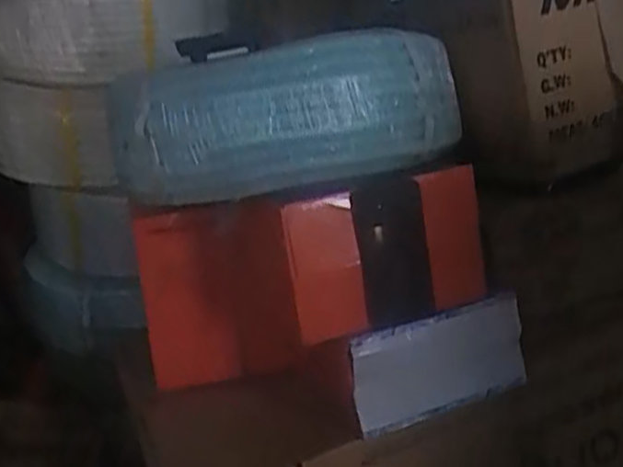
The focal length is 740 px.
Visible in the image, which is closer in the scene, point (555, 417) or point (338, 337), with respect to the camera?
point (338, 337)

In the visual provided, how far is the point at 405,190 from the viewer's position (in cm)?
87.6

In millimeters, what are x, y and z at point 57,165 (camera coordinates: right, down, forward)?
(-442, -118, 1309)

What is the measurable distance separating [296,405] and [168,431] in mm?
271

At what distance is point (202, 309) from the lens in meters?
1.089

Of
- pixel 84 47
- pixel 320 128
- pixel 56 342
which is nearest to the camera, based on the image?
pixel 320 128

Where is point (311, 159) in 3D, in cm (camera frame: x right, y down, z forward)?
(0.0, -9.0, 89.2)

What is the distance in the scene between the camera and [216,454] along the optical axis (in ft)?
3.520

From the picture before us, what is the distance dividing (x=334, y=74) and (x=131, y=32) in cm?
53.9

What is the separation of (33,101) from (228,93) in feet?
1.972

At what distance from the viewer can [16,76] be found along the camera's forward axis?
4.414 ft

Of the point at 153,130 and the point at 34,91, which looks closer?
the point at 153,130

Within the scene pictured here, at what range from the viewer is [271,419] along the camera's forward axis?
3.304ft

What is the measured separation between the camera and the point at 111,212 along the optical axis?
130.1 cm

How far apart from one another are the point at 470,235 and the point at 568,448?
36.2cm

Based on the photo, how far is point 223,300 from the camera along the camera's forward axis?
1.056 metres

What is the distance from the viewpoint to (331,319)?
897 mm

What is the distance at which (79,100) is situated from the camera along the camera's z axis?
1.272m

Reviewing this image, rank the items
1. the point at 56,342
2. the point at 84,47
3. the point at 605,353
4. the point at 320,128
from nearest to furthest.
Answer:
1. the point at 320,128
2. the point at 605,353
3. the point at 84,47
4. the point at 56,342

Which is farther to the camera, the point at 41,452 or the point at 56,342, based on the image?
the point at 56,342

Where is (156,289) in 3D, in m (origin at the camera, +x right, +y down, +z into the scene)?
(-0.237, 0.086, 1.146)

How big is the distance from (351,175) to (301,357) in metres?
0.249

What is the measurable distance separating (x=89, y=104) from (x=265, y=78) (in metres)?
0.464
